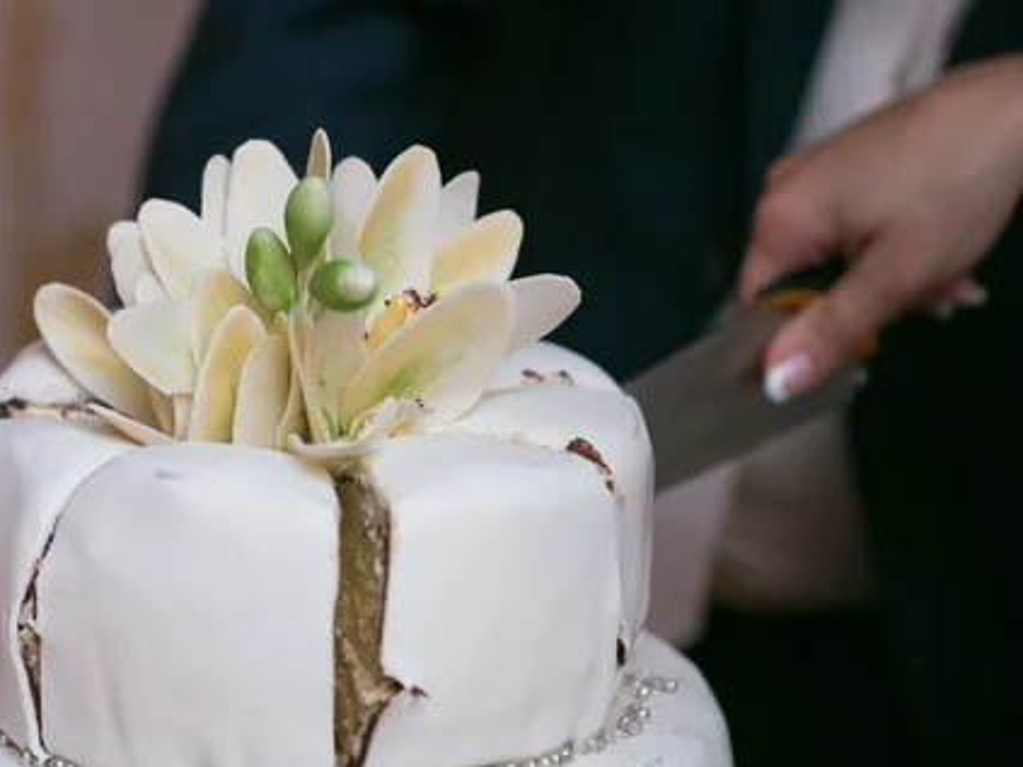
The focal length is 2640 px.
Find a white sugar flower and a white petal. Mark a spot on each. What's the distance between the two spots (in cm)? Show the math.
White sugar flower: pixel (303, 306), depth ≈ 76.2 cm
White petal: pixel (438, 356), depth ≈ 77.0 cm
Offset across the image ≈ 4.2 cm
Depth offset = 77.0 - 76.2 = 0.8 cm
Distance = sqrt(offset across the image^2 + depth offset^2) = sqrt(4.2^2 + 0.8^2) = 4.3 cm
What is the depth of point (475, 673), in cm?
74.0
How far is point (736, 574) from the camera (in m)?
1.267
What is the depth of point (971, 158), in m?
0.971
